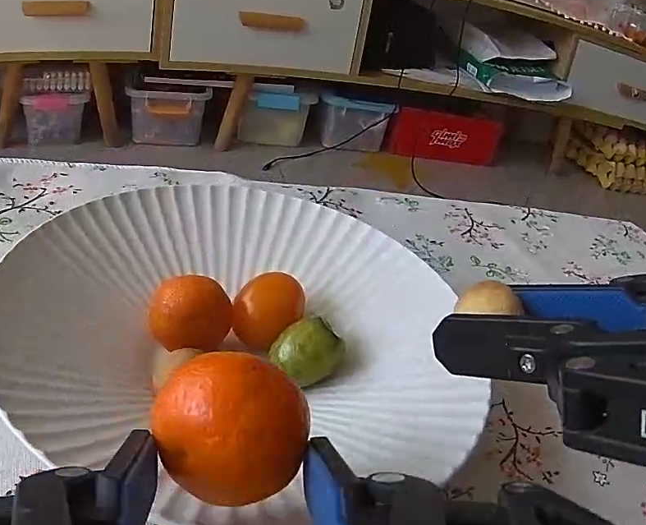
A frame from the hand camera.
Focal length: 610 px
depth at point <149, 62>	1137 millimeters
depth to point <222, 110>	1234 millimeters
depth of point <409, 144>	1382 millimeters
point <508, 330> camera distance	155 millimeters
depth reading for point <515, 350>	151 millimeters
